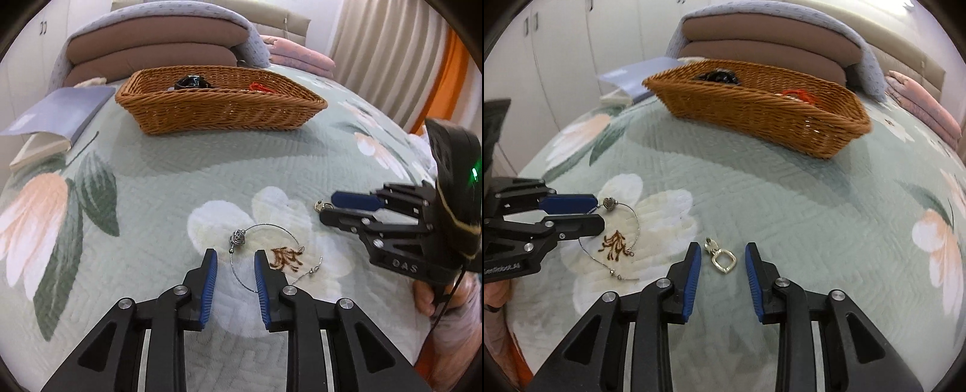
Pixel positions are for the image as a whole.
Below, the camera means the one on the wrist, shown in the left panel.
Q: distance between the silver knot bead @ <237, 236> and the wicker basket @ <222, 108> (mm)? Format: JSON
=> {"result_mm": 150}
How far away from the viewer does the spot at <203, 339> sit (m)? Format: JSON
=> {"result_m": 0.091}
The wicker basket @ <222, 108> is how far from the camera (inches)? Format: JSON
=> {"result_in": 7.7}
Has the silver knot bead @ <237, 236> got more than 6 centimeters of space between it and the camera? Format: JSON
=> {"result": true}
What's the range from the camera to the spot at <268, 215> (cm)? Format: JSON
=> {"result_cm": 15.9}
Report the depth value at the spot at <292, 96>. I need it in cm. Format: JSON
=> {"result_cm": 19.7}
